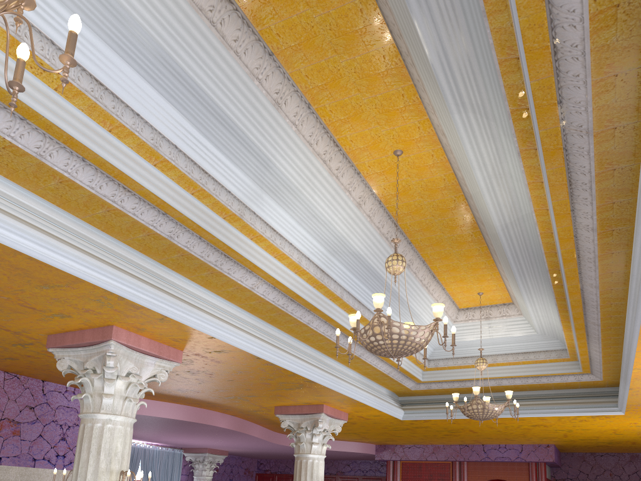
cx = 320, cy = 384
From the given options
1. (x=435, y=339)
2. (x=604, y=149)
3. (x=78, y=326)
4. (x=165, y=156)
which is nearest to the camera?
(x=604, y=149)

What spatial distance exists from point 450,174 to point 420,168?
0.33 metres

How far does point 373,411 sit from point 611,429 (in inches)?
200

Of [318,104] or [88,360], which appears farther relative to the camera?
[88,360]

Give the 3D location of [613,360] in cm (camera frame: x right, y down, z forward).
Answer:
(435, -36, 797)

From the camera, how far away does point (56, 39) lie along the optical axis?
3.31m

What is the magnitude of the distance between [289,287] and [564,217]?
115 inches

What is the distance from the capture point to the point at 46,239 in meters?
3.97

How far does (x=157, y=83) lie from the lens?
12.5ft

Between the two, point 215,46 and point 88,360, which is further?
point 88,360

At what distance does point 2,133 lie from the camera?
3467 mm

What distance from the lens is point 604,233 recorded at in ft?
14.2

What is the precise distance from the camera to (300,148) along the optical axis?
484 cm

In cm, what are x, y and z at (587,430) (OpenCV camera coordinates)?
(563, 97, 1130)

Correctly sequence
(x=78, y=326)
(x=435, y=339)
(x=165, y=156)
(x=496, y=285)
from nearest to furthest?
(x=165, y=156)
(x=78, y=326)
(x=496, y=285)
(x=435, y=339)

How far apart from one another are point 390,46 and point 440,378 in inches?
272

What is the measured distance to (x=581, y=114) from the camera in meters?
3.08

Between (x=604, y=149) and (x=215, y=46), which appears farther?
(x=215, y=46)

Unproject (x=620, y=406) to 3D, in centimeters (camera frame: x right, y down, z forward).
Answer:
(502, 37, 899)

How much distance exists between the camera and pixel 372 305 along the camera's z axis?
7674 millimetres

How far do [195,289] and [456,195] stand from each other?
120 inches

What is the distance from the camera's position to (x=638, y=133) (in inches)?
125

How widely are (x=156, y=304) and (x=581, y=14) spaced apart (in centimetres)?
385
